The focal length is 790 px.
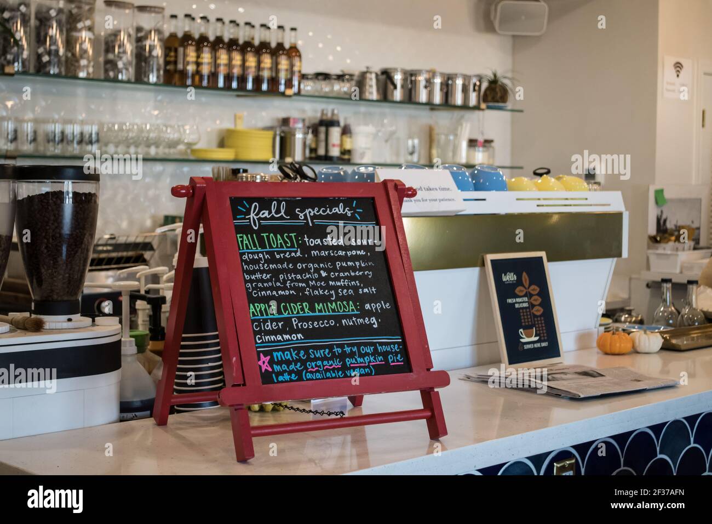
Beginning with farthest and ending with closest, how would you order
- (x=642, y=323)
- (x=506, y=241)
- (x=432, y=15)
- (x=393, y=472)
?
(x=432, y=15), (x=642, y=323), (x=506, y=241), (x=393, y=472)

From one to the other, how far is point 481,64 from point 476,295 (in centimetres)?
421

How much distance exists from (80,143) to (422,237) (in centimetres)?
251

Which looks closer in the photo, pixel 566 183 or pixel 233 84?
pixel 566 183

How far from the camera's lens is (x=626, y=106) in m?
5.50

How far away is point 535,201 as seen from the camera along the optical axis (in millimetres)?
2479

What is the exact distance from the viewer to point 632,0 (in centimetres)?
546

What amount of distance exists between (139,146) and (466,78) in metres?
2.48

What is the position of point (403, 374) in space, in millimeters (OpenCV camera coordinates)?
(95, 224, 1584)

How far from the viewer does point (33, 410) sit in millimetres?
1559

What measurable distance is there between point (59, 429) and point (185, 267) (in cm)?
41

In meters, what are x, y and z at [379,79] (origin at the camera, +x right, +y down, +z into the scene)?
(0.16, -1.25, 5.43)

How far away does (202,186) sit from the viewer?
1555mm

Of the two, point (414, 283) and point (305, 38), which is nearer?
point (414, 283)

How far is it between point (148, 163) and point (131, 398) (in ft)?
10.2

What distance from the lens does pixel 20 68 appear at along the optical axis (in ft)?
13.1

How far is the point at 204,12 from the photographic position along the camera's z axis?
477cm

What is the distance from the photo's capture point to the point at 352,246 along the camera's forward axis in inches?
66.7

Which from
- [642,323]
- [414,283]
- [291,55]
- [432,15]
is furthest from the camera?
[432,15]

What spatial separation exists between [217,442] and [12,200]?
64 centimetres

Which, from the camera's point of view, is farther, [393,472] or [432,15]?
[432,15]

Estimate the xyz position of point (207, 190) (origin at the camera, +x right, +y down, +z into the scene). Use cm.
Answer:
(-29, -14, 156)

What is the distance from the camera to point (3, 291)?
369 centimetres
